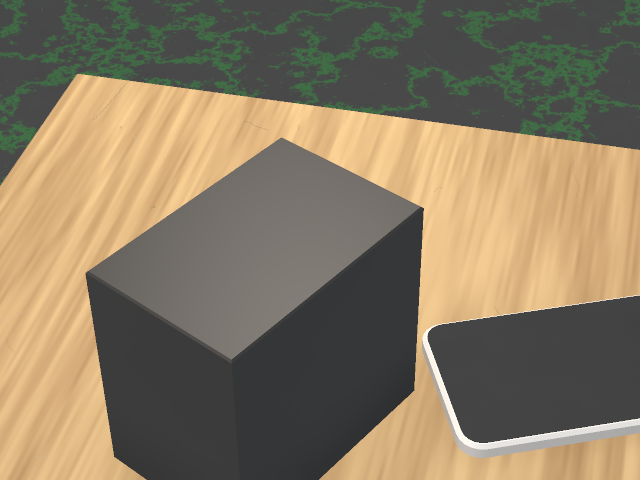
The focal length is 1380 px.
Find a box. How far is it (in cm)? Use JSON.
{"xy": [260, 323], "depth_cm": 46.4}
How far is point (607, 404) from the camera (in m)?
0.558
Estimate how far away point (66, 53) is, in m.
2.067
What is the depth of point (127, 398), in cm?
51.4
